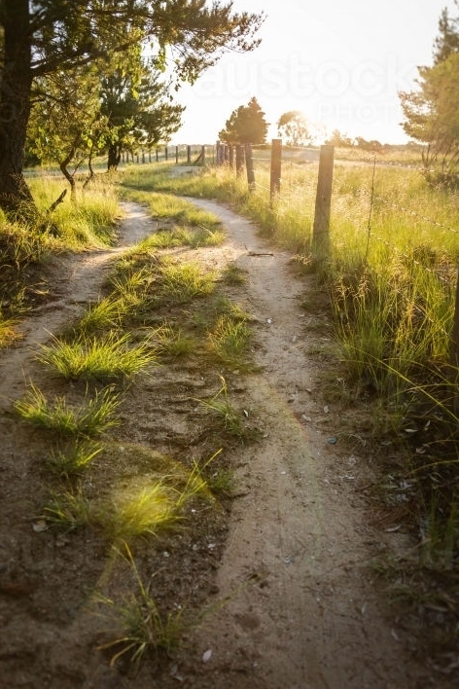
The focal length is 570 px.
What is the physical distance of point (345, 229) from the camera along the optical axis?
6.82 metres

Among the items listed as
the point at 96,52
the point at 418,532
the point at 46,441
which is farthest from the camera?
the point at 96,52

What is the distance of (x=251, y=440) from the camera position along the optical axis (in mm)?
3568

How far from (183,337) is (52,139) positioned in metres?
5.04

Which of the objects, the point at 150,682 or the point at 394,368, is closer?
the point at 150,682

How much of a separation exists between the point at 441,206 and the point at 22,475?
536cm

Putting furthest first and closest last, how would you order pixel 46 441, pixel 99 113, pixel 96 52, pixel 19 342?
pixel 99 113 > pixel 96 52 > pixel 19 342 > pixel 46 441

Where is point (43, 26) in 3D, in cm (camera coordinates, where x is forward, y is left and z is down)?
(578, 198, -337)

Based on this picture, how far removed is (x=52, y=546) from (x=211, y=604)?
0.79 meters

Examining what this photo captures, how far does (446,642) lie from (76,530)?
167 centimetres

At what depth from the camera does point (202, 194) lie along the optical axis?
630 inches

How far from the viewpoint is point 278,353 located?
4.64m

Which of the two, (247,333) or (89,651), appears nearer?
(89,651)

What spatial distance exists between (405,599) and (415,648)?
22 cm

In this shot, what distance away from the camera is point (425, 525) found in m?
2.81

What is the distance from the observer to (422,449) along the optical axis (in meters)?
3.26

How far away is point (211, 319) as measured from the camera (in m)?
5.22

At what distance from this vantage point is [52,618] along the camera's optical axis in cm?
234

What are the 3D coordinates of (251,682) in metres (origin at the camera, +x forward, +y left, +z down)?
(2.18, -0.08, 1.25)

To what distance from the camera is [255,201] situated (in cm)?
1167

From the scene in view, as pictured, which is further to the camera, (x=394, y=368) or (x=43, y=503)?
(x=394, y=368)

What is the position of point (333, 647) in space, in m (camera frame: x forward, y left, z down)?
(2.31, -0.41, 1.19)

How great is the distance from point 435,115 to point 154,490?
849 inches
